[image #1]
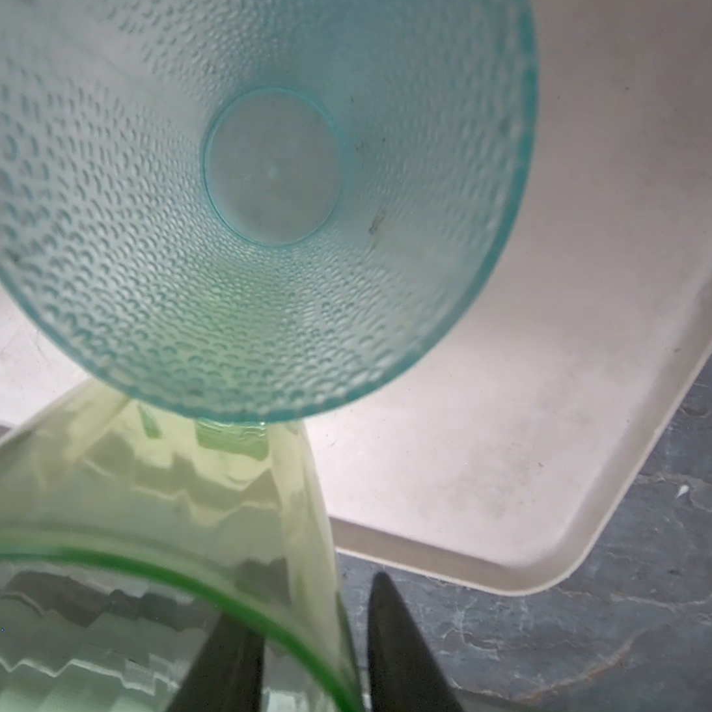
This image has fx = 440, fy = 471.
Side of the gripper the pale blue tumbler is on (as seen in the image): left
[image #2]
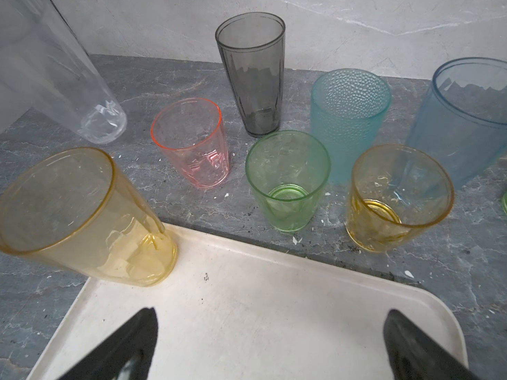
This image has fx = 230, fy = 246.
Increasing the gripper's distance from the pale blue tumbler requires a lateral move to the left.
